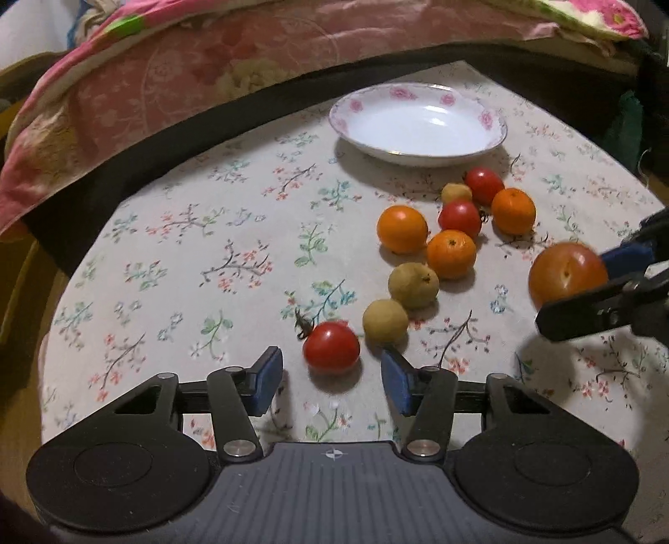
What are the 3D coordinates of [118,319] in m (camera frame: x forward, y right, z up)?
(0.199, -0.166, -0.028)

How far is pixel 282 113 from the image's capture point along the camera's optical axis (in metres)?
0.343

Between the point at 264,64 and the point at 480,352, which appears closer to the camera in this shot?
the point at 480,352

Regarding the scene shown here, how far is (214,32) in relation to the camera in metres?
0.249

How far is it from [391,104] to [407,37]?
125mm

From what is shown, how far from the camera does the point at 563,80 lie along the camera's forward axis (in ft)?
1.528

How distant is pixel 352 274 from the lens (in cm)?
20.4

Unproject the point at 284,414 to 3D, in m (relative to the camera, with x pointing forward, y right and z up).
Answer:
(0.152, -0.026, -0.069)

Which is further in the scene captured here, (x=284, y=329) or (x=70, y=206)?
(x=70, y=206)

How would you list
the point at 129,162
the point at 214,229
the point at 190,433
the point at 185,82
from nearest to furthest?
the point at 190,433 < the point at 214,229 < the point at 185,82 < the point at 129,162

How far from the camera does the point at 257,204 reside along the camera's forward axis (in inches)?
10.22

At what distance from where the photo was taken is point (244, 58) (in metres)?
0.279

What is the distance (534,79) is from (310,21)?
486mm

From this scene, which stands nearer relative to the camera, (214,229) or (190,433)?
(190,433)

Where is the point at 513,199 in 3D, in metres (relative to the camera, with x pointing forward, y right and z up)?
(0.192, 0.129, 0.060)

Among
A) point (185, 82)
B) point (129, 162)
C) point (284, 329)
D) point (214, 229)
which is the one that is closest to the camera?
point (284, 329)

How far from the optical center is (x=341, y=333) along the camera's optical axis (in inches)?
6.02

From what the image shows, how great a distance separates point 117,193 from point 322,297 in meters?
0.313

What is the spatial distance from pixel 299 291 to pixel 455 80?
41.2 centimetres

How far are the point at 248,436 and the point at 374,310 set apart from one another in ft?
0.356

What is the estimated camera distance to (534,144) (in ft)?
0.915

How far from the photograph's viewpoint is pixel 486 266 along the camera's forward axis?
0.194 m

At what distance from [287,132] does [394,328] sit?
0.914 feet
